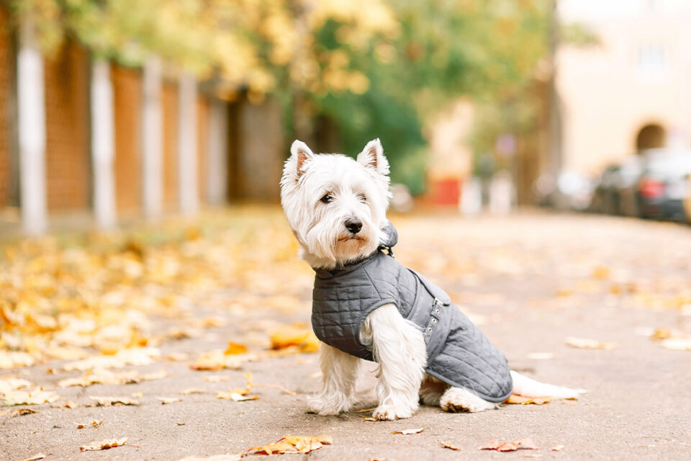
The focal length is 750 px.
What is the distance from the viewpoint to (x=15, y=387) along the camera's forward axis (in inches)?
155

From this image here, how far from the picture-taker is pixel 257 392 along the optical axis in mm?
4016

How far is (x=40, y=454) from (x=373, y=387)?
1826 mm

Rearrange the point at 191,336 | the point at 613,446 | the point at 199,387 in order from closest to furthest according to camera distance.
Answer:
the point at 613,446
the point at 199,387
the point at 191,336

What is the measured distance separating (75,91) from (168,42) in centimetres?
450

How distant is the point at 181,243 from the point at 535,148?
3484 centimetres

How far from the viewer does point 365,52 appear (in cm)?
2002

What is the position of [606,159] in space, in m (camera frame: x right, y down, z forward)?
(13.00, -3.53, 37.44)

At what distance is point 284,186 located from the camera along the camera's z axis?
11.3 feet

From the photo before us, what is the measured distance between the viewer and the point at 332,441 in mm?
3078

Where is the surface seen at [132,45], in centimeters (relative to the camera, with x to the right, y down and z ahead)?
(-345, -299, 1217)

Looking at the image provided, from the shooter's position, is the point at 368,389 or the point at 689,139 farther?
the point at 689,139

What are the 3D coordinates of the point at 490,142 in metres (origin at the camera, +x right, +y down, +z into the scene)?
(8.39, -5.06, 43.47)

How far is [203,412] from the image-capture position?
3.61 metres

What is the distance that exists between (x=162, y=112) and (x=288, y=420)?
59.5ft

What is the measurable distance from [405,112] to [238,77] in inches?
288

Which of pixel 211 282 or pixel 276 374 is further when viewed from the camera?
pixel 211 282

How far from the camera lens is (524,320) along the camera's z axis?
6191mm

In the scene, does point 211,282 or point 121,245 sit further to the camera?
point 121,245

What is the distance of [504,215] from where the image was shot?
2478 cm

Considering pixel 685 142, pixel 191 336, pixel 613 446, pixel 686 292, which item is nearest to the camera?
pixel 613 446

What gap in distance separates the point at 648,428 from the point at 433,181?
45213mm

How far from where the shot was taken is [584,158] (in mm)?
37656
